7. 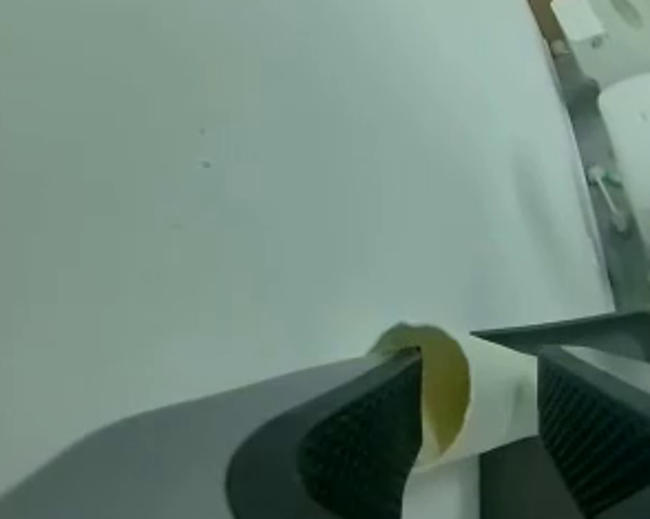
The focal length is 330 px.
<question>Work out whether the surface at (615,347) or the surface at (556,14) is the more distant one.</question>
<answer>the surface at (556,14)</answer>
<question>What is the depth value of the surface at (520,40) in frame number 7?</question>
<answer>63.0 centimetres</answer>
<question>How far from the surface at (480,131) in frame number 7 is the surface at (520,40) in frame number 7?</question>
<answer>64.6 centimetres</answer>
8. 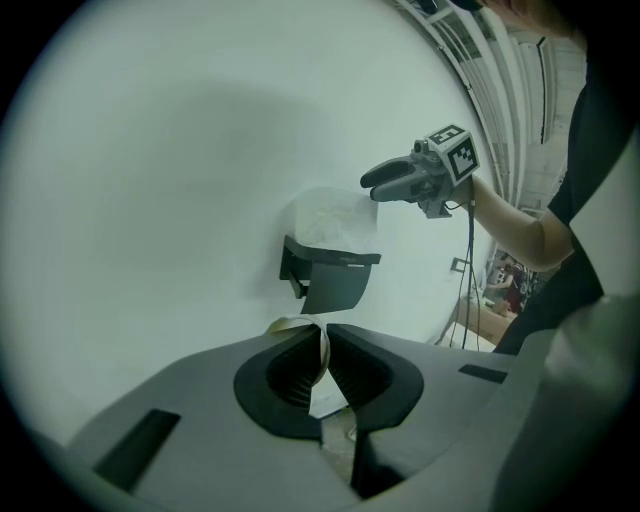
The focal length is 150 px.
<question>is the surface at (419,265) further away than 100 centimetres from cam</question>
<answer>no</answer>
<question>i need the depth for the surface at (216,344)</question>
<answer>27.8 centimetres</answer>
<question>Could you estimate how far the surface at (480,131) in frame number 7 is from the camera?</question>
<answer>27.8 centimetres</answer>
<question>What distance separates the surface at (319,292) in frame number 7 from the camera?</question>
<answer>12.8 centimetres</answer>
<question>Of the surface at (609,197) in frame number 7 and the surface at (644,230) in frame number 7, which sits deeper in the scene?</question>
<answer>the surface at (609,197) in frame number 7</answer>
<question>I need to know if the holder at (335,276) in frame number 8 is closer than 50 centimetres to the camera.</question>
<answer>yes</answer>
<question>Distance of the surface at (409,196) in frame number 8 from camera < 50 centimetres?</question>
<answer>yes</answer>
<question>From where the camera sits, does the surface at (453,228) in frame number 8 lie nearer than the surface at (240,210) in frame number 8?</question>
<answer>no</answer>
